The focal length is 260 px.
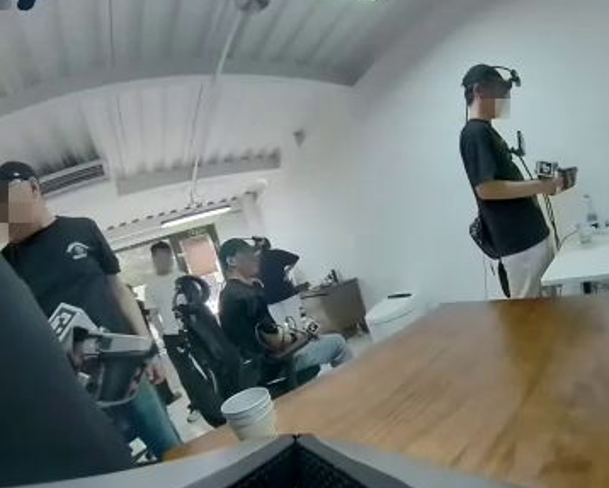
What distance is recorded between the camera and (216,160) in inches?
140.00

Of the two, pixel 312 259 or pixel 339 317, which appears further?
pixel 312 259

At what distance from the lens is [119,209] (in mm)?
3564

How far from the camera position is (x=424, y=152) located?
2.117m

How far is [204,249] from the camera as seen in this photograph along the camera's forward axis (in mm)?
4880

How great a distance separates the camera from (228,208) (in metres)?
4.458

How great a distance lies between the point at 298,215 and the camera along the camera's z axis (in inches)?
156.37

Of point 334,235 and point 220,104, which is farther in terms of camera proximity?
point 334,235

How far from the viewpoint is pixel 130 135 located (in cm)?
230.5

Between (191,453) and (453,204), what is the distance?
2.275 m

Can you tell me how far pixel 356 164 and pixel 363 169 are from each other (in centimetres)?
11.6

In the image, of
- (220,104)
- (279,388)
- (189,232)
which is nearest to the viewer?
(279,388)

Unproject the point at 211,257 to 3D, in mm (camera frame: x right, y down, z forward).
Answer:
(-1807, 223, 4890)

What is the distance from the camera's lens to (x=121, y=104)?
6.269ft

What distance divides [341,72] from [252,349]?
9.009 ft

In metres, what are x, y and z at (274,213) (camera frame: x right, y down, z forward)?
(-0.519, -0.546, 4.601)

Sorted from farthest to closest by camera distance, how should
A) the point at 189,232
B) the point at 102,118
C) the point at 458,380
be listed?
the point at 189,232
the point at 102,118
the point at 458,380

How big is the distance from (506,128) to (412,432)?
6.757 feet

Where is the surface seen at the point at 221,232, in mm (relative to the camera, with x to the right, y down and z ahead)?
(-1604, -267, 4978)

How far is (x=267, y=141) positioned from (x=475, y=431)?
3802 mm

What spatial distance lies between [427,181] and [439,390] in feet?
6.942

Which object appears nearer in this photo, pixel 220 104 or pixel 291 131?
pixel 220 104

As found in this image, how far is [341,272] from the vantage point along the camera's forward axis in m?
3.347
